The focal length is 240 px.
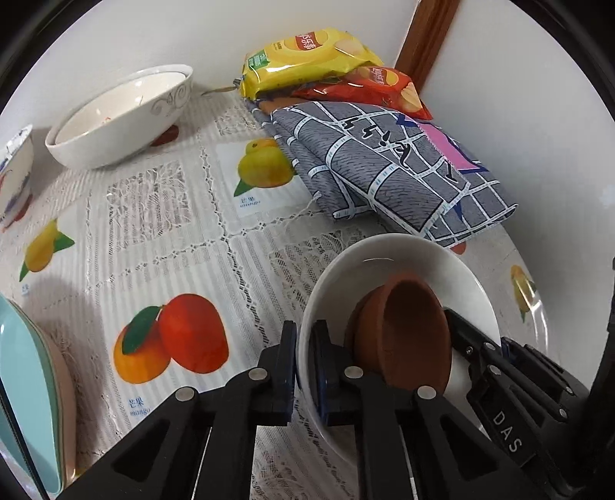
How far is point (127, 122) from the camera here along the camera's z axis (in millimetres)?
132

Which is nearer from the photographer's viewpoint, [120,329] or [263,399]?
[263,399]

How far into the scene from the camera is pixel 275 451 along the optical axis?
109 mm

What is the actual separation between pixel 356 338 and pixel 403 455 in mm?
63

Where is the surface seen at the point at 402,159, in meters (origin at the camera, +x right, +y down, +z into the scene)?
(0.101, -0.111, 0.209)

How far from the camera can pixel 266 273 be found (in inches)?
6.28

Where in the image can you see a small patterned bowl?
(14,173)

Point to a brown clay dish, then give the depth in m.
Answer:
[408, 331], 0.128 m

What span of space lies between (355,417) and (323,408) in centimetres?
1.1

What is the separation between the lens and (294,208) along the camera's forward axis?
18.9cm

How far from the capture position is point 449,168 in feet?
0.72

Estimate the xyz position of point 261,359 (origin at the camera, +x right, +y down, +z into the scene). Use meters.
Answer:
(-0.016, 0.036, 0.088)

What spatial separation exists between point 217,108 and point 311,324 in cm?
30.7

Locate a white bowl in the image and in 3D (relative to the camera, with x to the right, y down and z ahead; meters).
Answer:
(404, 254), at (0.058, -0.008, 0.129)

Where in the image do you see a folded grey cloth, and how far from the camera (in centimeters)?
(384, 169), 13.9 centimeters

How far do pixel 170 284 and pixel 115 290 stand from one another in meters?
0.05

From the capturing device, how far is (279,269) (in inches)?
6.41

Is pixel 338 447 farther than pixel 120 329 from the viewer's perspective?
No

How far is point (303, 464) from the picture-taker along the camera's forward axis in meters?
0.11

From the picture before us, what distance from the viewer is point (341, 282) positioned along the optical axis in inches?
4.80
